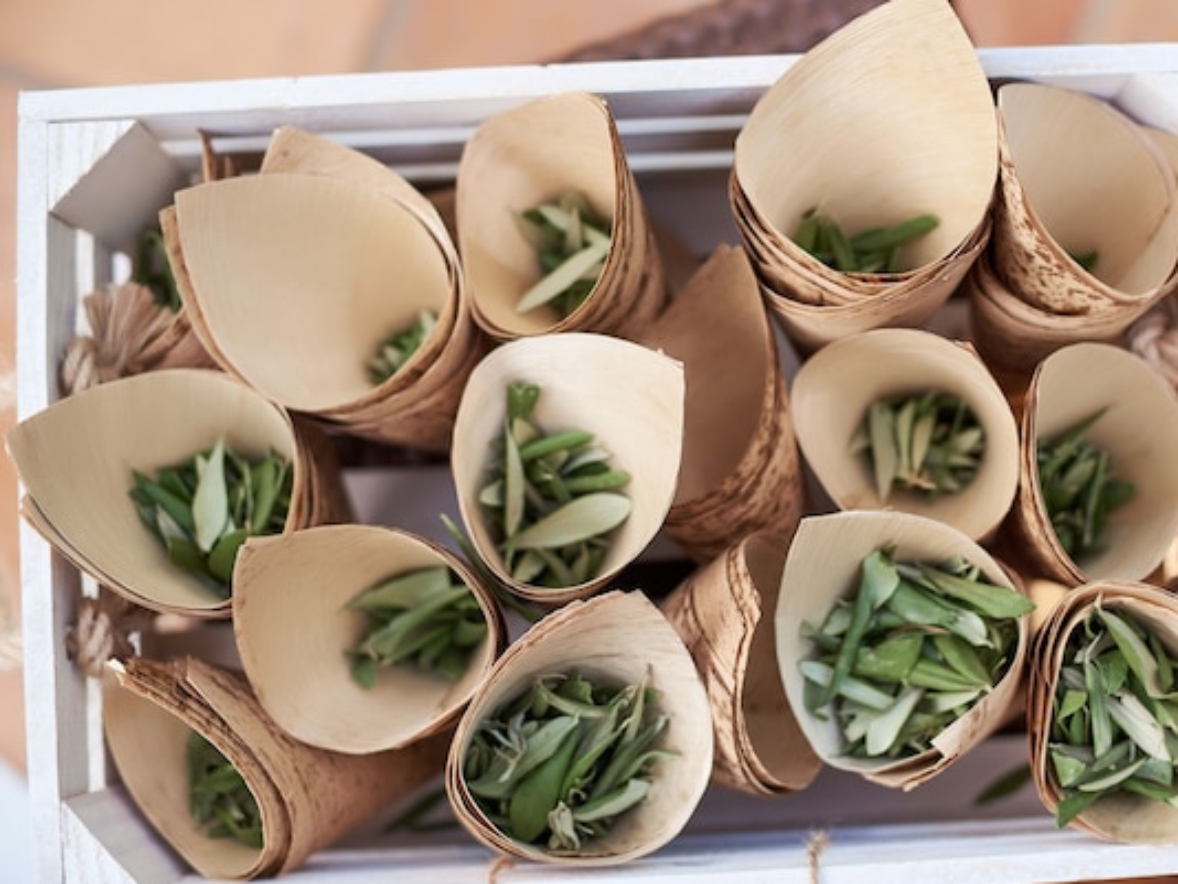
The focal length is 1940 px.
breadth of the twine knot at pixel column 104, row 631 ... 1.0 inches
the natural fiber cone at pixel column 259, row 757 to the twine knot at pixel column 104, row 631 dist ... 2.6 inches
